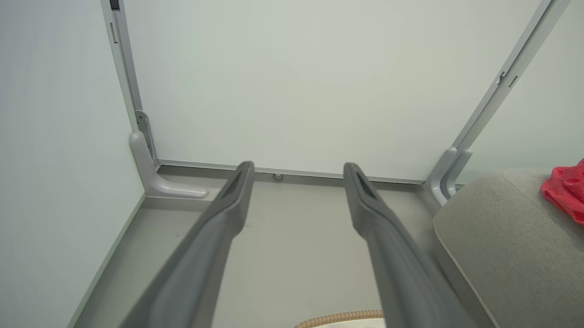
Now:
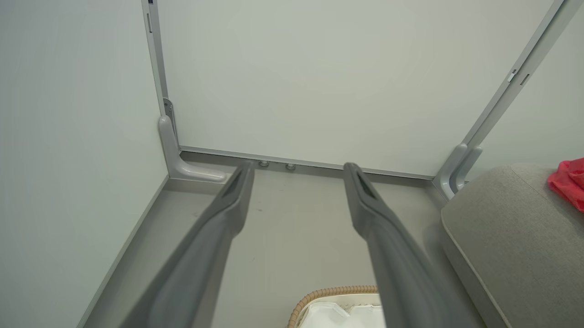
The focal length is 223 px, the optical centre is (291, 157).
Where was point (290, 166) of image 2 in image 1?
[278, 175]
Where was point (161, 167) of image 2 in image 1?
[136, 185]
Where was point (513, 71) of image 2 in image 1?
[502, 73]
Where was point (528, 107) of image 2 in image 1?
[517, 109]
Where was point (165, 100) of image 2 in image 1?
[138, 113]
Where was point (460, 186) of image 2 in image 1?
[451, 190]
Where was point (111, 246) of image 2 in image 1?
[79, 281]
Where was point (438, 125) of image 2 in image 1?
[427, 130]
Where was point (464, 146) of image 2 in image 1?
[454, 149]
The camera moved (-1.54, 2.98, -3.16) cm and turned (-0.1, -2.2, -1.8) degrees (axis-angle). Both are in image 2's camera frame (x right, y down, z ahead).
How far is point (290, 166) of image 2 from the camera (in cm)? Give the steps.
Same point in image 1: (278, 175)
Lens distortion: small
Corrected for the turn = (278, 175) rotated by (0.1, 2.2, 1.8) degrees = (286, 174)
Shift in y = 174 - 166 = 8 px, too small to triangulate
Estimated depth ≈ 82.3 cm
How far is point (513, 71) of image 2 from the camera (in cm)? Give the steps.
Same point in image 1: (502, 73)
Lens distortion: too large to triangulate
Estimated depth ≈ 61.3 cm
